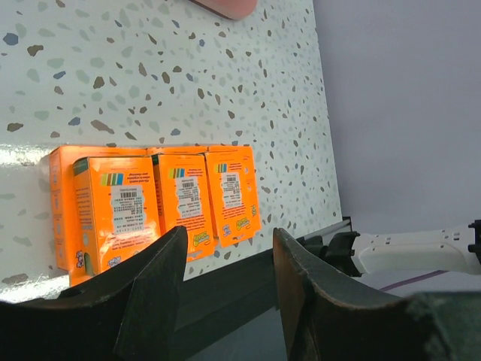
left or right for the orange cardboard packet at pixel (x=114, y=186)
Left.

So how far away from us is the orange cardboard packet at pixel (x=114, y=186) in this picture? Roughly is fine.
30 cm.

